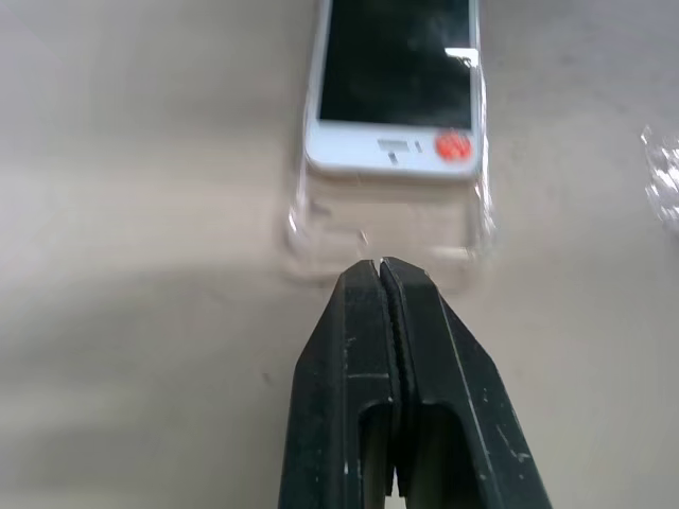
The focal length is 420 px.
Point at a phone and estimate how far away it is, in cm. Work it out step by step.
Location: (395, 94)
Edges: (308, 89), (483, 89)
Size in the image = 483 - 308 = 175 px
Real size ≈ 5.9 cm
Depth = focal length · real size / size in the image = 420 · 5.9 / 175 = 14.2 cm
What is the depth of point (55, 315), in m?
0.111
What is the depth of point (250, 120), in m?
0.136
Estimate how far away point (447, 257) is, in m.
0.118
